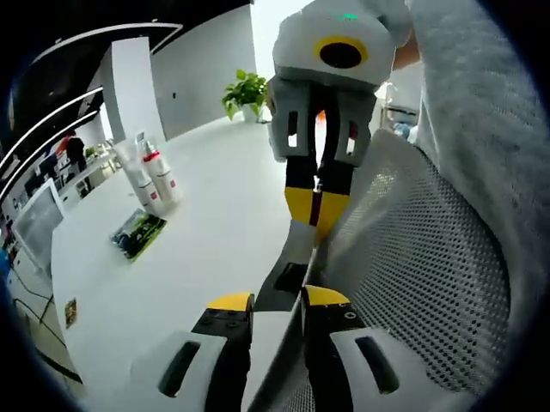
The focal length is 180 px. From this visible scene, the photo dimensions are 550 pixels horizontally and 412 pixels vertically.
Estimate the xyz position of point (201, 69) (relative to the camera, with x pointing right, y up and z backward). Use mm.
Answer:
(-1257, 2229, -2147)

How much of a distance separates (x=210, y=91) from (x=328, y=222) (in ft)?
10.274

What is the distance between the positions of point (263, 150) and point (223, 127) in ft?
2.188

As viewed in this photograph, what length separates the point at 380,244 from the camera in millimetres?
155

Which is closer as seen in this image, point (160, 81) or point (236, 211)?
point (236, 211)

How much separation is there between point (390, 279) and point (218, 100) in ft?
10.159

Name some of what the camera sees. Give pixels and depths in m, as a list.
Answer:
- white table (215, 223): 0.308 m
- small grey card (287, 268): 0.118 m
- bottles (152, 174): 0.312 m
- green packet (132, 233): 0.294 m

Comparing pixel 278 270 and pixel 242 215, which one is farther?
pixel 242 215

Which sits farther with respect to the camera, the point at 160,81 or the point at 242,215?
the point at 160,81

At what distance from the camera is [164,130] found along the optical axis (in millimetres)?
2780

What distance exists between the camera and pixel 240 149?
24.63 inches

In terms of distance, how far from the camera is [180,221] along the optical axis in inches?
12.62

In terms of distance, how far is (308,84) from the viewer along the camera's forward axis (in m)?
0.110

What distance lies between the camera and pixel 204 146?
2.452 ft

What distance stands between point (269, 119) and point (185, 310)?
108.4 cm

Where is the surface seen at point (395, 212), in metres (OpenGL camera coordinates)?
(0.114, -0.006, -0.151)

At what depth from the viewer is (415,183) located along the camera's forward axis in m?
0.133

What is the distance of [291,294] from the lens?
0.379ft
